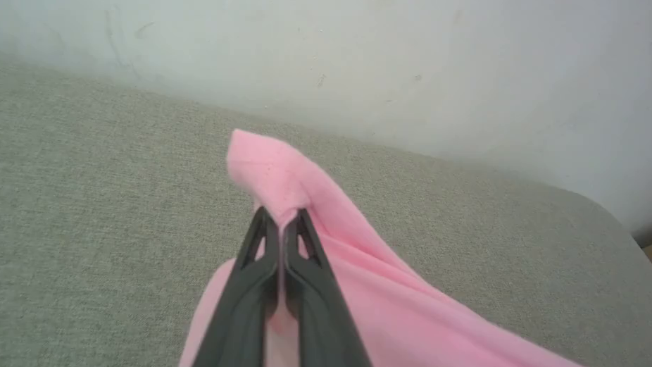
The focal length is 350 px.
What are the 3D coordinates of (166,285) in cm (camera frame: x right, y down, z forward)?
(-9.8, 6.3, 20.6)

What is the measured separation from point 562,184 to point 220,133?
69.6 centimetres

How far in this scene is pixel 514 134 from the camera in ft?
1.934

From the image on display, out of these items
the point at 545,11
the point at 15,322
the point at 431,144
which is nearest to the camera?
the point at 15,322

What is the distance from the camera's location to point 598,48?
464 millimetres

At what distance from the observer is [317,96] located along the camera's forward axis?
48.9cm

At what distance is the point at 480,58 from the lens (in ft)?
1.515

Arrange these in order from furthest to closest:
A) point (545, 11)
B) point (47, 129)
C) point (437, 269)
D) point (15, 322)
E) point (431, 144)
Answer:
point (431, 144), point (545, 11), point (437, 269), point (47, 129), point (15, 322)

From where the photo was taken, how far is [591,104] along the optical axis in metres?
0.548

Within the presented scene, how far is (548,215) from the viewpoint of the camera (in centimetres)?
49.8

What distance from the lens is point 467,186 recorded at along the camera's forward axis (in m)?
0.449

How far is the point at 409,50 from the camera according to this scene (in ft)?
1.449

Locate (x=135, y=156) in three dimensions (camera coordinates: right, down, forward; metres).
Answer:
(-0.150, -0.021, 0.258)

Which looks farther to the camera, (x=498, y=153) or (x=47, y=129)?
(x=498, y=153)

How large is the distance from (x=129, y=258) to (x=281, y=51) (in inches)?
12.26

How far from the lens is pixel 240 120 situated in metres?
0.343

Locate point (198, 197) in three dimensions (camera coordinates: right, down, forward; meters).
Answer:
(-0.098, 0.011, 0.258)

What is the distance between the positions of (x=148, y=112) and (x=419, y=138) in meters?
0.420

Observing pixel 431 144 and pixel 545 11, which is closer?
pixel 545 11

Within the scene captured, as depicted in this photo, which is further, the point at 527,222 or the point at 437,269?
the point at 527,222

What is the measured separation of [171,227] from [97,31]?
12.04 inches

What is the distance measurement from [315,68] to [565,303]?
38.6 cm

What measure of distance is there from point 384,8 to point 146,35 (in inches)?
11.14
